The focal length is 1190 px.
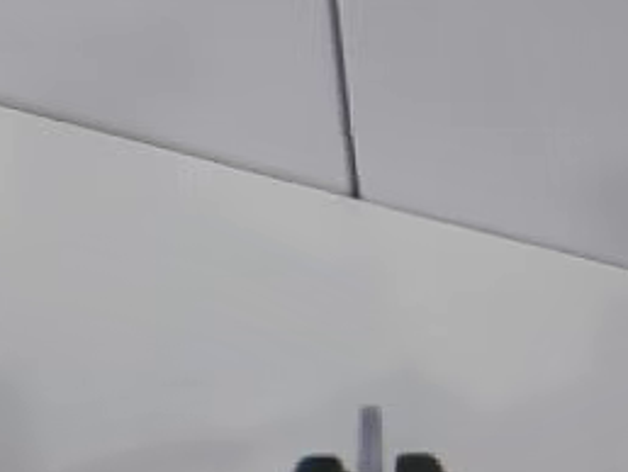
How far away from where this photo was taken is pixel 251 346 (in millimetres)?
406

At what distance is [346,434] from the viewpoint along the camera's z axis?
14.80 inches

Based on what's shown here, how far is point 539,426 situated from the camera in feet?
1.21

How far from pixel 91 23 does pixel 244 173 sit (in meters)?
0.08

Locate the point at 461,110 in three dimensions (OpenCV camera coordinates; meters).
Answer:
(0.049, -0.042, 0.397)

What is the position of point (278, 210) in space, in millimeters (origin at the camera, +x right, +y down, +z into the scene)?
(-13, -10, 452)

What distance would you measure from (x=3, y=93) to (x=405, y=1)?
0.21 m

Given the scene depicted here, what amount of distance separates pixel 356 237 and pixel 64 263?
108 mm

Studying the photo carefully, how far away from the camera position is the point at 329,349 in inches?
15.80

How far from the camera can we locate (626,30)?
13.60 inches

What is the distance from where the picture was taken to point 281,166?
18.17 inches

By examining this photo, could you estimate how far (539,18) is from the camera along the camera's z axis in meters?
0.36

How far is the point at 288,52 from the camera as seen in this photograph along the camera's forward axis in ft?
1.37

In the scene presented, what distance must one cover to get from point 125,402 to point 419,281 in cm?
10.9

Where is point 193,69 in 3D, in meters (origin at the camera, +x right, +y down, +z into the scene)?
(-0.044, -0.061, 0.446)

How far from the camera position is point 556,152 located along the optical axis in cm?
39.0

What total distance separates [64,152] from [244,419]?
0.16 m
